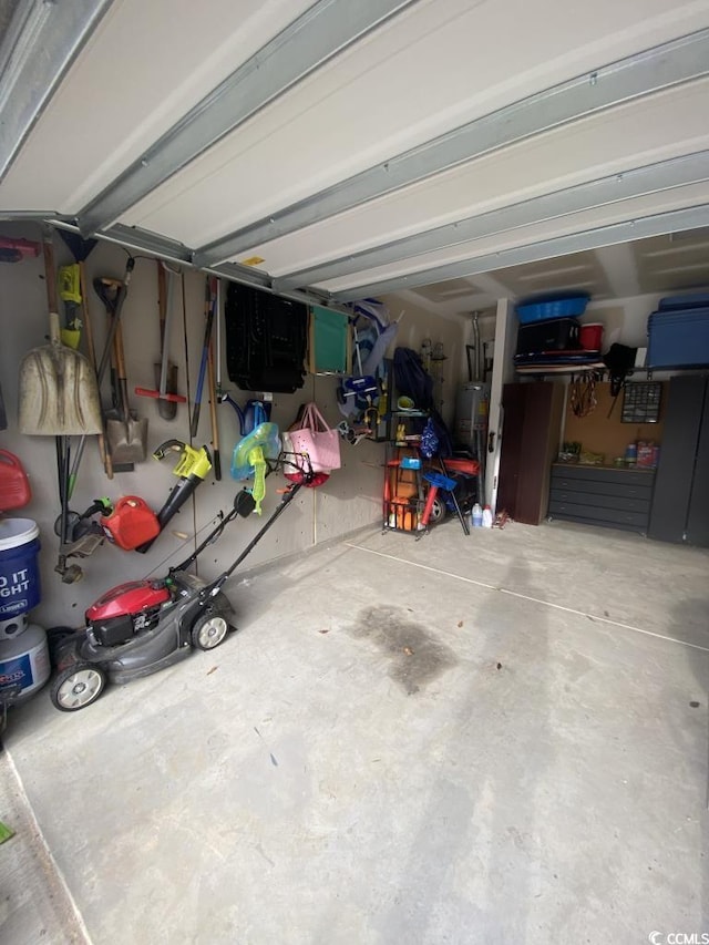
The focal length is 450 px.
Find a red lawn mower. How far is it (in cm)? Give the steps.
Pixel: (150, 623)
Edge pixels: (52, 696), (307, 483)
Apparent size = √((307 - 52)² + (696 - 483)²) = 332 px
Physical size ≈ 141.3 cm
Distance from the camera = focal length · physical size / apparent size = 450 · 141.3 / 332 = 191.5 cm
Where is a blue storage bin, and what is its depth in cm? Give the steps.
Pixel: (552, 308)
Edge pixels: (517, 314), (587, 302)
Apparent size = √((587 - 517)² + (314 - 302)²) = 71 px
Physical size ≈ 63.2 cm
Distance from the camera = focal length · physical size / apparent size = 450 · 63.2 / 71 = 400.6 cm
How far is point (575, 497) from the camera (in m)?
4.153
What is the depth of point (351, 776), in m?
1.491
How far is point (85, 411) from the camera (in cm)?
189.2
